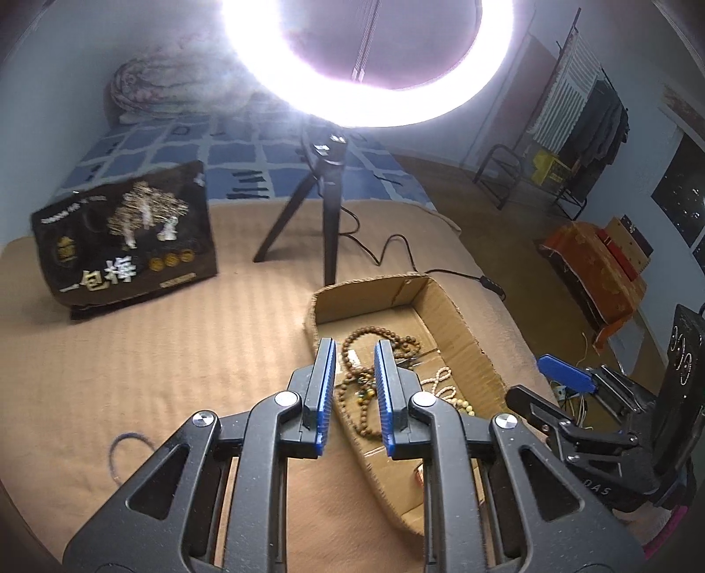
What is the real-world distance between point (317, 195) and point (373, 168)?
254 millimetres

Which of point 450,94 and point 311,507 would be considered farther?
point 450,94

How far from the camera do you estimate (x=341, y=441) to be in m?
0.24

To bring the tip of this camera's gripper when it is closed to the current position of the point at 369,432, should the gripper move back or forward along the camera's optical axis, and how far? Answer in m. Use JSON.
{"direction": "forward", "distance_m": 0.114}

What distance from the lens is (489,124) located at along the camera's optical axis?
166.3cm

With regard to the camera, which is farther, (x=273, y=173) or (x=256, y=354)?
(x=273, y=173)

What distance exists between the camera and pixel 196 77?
606mm

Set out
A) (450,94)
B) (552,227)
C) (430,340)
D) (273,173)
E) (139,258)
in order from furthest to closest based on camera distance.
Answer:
(552,227)
(273,173)
(430,340)
(139,258)
(450,94)

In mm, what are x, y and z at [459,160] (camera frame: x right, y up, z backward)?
(848, 932, -1901)

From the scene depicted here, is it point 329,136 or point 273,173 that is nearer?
point 329,136

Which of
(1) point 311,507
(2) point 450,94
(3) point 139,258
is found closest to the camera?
(1) point 311,507

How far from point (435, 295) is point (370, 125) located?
0.22 metres

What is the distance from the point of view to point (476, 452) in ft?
0.20

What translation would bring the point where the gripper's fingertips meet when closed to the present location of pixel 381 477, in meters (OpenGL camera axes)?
(0.029, -0.163, -0.087)

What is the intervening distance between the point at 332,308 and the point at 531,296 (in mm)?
1164

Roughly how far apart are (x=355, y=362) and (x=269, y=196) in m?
0.36

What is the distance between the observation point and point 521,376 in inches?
13.84

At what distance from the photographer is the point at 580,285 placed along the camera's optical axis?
1.18 m

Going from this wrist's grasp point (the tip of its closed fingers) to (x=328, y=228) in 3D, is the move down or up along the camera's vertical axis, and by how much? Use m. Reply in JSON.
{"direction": "up", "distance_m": 0.093}

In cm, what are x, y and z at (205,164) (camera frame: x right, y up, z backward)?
(-33.7, 25.9, -51.8)

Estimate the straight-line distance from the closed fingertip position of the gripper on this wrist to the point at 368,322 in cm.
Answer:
21.4

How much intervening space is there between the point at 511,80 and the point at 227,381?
7.619 feet

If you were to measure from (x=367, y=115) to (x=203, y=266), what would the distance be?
254mm

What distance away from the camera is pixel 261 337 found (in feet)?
0.97

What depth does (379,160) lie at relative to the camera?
0.76 m

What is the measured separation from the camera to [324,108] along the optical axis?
214mm

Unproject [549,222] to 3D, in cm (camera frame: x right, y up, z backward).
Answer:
(171.1, 48.5, -188.1)
